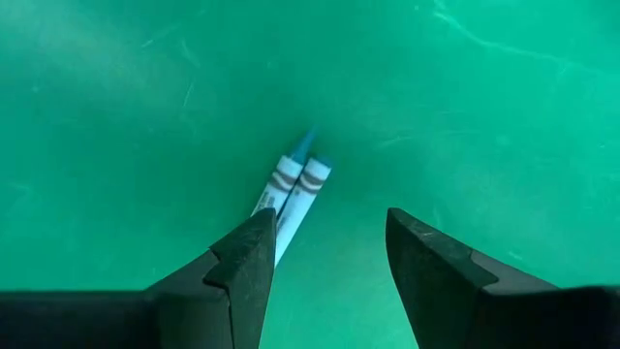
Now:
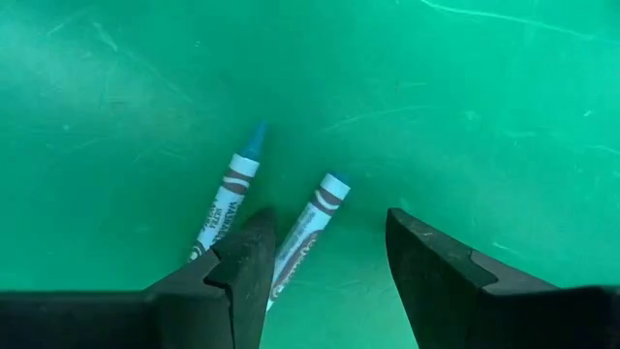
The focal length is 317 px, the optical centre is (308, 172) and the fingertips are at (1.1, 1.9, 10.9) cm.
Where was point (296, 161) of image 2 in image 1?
[338, 168]
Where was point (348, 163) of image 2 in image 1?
[386, 175]
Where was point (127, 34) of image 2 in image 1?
[207, 50]
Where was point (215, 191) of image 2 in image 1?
[263, 189]
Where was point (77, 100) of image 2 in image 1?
[160, 107]
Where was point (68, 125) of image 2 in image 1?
[152, 128]
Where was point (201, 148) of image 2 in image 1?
[257, 152]
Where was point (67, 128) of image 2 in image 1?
[151, 130]
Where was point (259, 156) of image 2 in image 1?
[304, 160]
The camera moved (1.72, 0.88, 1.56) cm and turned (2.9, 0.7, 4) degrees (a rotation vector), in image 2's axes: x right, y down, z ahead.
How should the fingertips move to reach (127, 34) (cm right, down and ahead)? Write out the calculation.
Match in image 1: (207, 50)
Lens distortion: small
With the camera's turn undone = (207, 50) rotated by (-2.9, -0.7, -4) degrees = (197, 75)
Shift in x = 197 − 127 = 70 px
Pixels from centre = 197 − 308 = -111 px
Depth = (focal length × move right − pixels from centre × move ahead) / shift = (317 × 1.72 − (-111) × 1.56) / 70 = (545.24 − (-173.16)) / 70 = 718.4 / 70 = 10.3 cm
Right of the camera ≈ -6.0 cm
Down from the camera ≈ -4.6 cm
Offset = (right, down, depth) − fingertips = (-6.0, -4.6, 10.3) − (1.1, 1.9, 10.9) = (-7.1, -6.5, -0.6) cm
Is that point where the fingertips would close? no
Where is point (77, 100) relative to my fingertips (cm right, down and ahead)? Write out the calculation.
Match in image 1: (160, 107)
Lens distortion: small
With the camera's turn undone = (160, 107) rotated by (-2.9, -0.7, -4) degrees = (153, 134)
Shift in x = 153 − 77 = 76 px
Pixels from centre = 153 − 308 = -155 px
Depth = (focal length × move right − pixels from centre × move ahead) / shift = (317 × 1.72 − (-155) × 1.56) / 76 = (545.24 − (-241.8)) / 76 = 787.04 / 76 = 10.4 cm
Right of the camera = (x − centre x) × depth / focal length = (77 − 308) × 10.4 / 317 = -7.6 cm
Down from the camera = (y − centre y) × depth / focal length = (100 − 172) × 10.4 / 317 = -2.4 cm
Offset = (right, down, depth) − fingertips = (-7.6, -2.4, 10.4) − (1.1, 1.9, 10.9) = (-8.7, -4.3, -0.5) cm
Is that point where the fingertips would close? no
